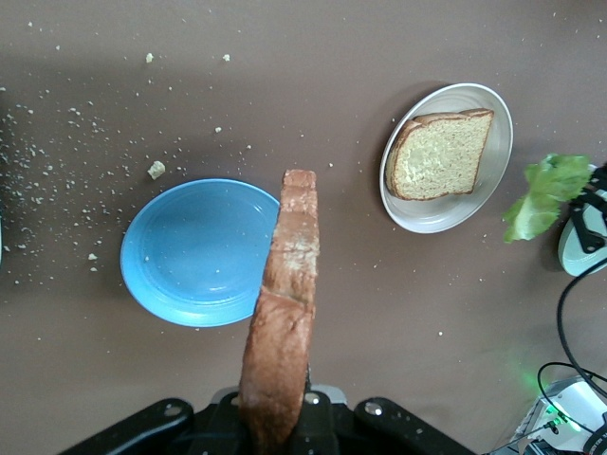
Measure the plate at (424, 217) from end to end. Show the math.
Physical size ≈ 19.6 cm
Endpoints: (410, 229), (482, 85)
Size in the image = √((482 − 410)² + (229 − 85)²) = 161 px
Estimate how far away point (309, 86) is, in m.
0.38
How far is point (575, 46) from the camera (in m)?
0.47
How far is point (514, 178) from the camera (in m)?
0.55
